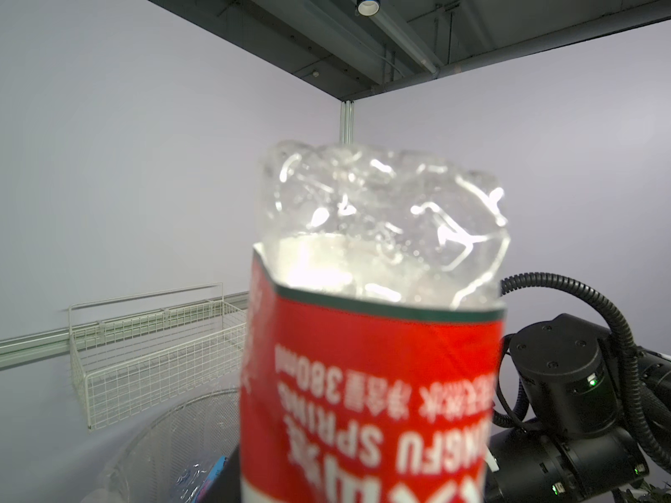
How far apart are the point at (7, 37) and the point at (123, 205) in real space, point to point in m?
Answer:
~0.247 m
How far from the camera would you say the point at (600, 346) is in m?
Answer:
~0.206 m
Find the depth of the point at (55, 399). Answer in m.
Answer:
~0.485 m
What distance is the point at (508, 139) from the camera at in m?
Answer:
~0.646 m
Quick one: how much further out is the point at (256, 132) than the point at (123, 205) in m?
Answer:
~0.178 m
